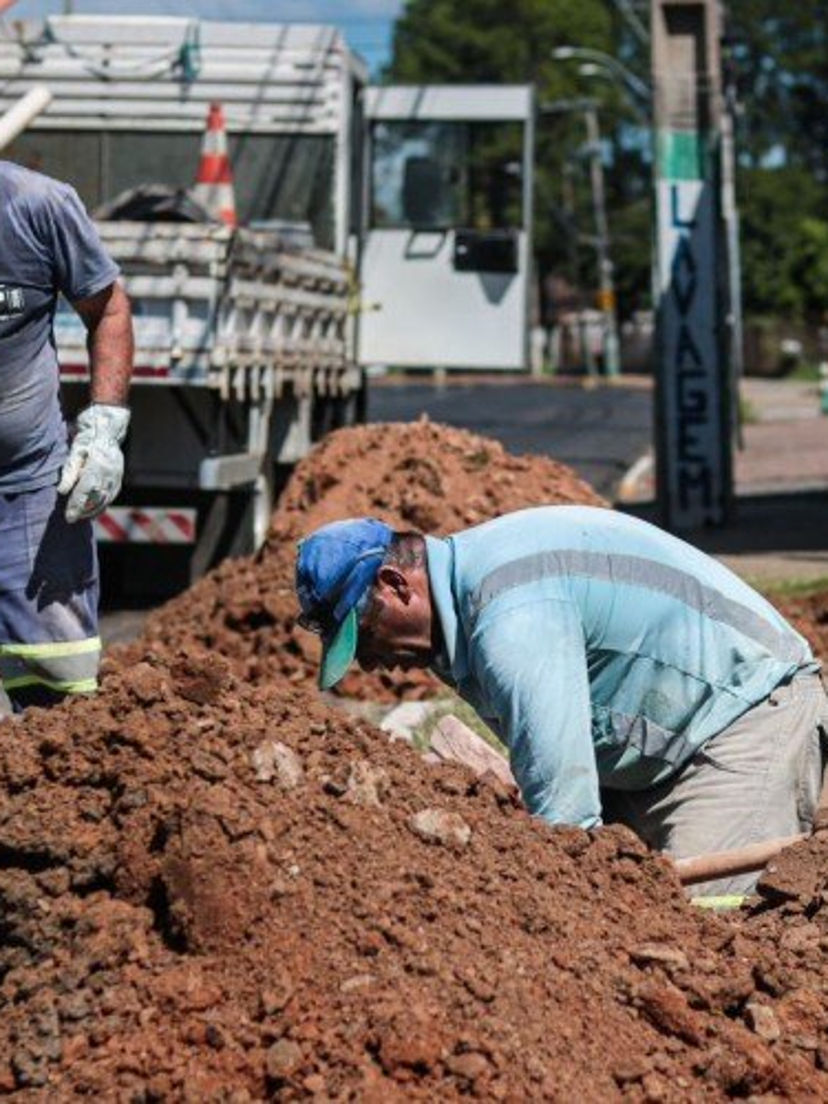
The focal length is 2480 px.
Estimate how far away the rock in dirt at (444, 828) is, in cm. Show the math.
Edges: (409, 821), (471, 833)
True size ≈ 12.0 cm
Size in the image = √((471 - 409)² + (833 - 821)²) = 63 px
Depth = focal length · true size / size in the image = 2480 · 12.0 / 63 = 472.4 cm
